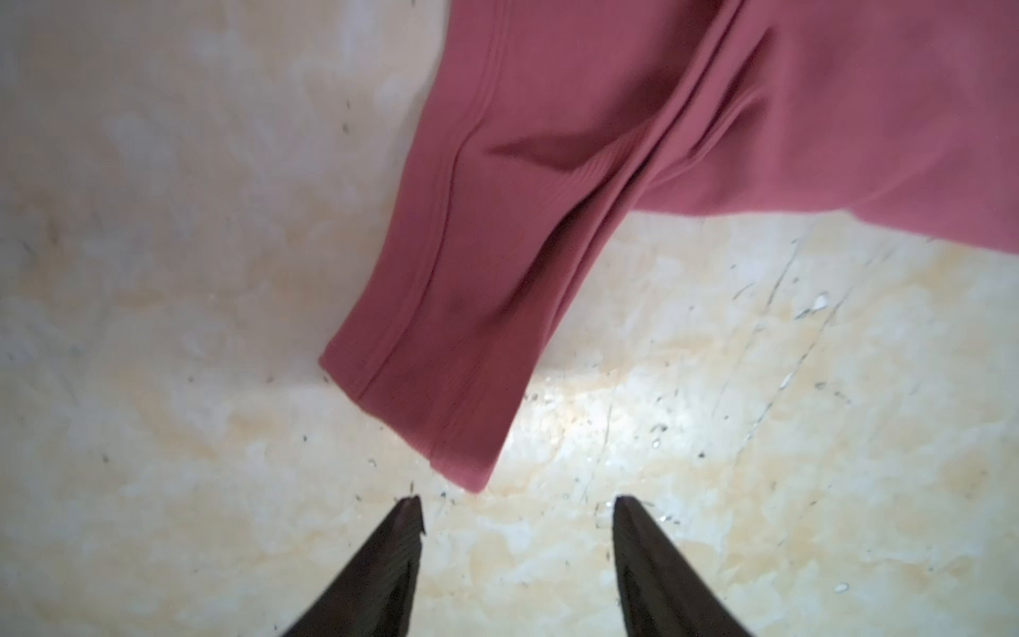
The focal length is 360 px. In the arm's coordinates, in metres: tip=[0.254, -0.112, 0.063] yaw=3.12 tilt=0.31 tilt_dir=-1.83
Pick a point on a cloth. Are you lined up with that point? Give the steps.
Cloth: pixel (599, 107)
Going straight down, the gripper lands at: (503, 438)
Offset right in the picture ≈ 0.036 m
Offset up in the picture ≈ 0.113 m
Picture right, in the arm's axes = (cos(yaw), sin(yaw)) = (cos(3.12), sin(3.12)) = (-1.000, 0.022)
Picture up, in the arm's axes = (-sin(yaw), cos(yaw)) = (-0.022, -1.000)
Move = offset right × picture right + offset up × picture up = 0.036 × (-1.000, 0.022) + 0.113 × (-0.022, -1.000) = (-0.038, -0.112) m
Goal = tip + move = (0.254, -0.112) + (-0.038, -0.112) = (0.216, -0.224) m
Length of the move = √((-0.038)² + (-0.112)²) = 0.118 m
Lined up (within 0.02 m)? 0.118 ≥ 0.02, so no
